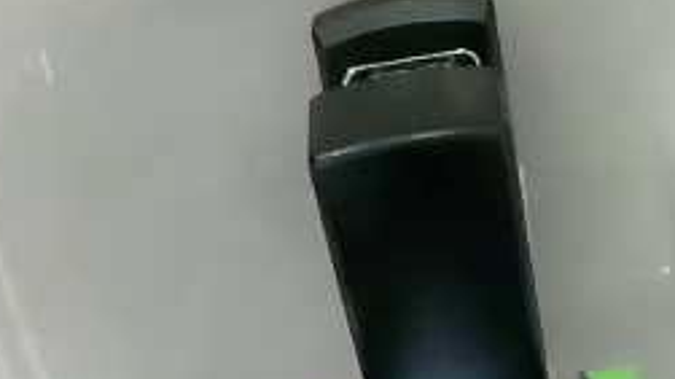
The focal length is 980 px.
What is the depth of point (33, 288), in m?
0.19
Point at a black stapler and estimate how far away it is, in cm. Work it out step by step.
Location: (447, 302)
Opposite edges: (347, 317), (533, 290)
Apparent size = sqrt((533 - 347)^2 + (317 - 290)^2) = 188 px
Real size: about 2.7 cm
Depth = focal length * real size / apparent size = 980 * 2.7 / 188 = 14.1 cm
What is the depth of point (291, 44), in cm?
17.6
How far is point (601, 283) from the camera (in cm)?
19.3
